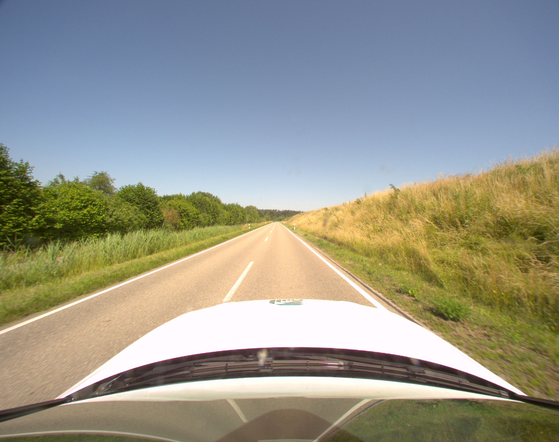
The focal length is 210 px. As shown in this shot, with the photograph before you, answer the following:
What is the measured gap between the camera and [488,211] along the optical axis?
6958mm

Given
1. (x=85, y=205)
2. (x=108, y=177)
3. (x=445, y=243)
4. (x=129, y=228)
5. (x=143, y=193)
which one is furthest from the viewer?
(x=108, y=177)

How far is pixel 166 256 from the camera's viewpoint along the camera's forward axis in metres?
8.56

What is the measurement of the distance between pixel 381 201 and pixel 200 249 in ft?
49.2

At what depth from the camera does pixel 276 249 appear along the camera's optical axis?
11.3m

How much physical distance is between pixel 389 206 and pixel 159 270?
15915 millimetres

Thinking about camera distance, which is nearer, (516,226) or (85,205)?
(516,226)

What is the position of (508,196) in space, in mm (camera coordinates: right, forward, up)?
(7769, 7208, 782)

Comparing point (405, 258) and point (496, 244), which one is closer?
point (496, 244)

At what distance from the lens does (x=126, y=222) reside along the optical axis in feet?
53.7

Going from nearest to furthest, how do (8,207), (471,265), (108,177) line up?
(471,265) → (8,207) → (108,177)

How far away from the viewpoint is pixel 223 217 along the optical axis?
4449 centimetres

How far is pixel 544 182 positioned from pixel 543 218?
1893mm

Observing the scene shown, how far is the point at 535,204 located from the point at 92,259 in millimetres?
13913

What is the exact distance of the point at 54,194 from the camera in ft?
40.3

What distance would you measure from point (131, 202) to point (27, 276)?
48.6ft

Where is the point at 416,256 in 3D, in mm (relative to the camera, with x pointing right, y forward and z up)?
(4204, 6618, -1147)

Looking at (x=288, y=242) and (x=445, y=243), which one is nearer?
(x=445, y=243)

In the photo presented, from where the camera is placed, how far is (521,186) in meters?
7.33

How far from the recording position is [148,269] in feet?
22.0

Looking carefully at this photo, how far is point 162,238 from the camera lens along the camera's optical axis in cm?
1152

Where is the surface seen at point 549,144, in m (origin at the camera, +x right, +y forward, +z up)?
(11.03, 8.67, 3.06)

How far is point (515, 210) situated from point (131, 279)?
11.4 m
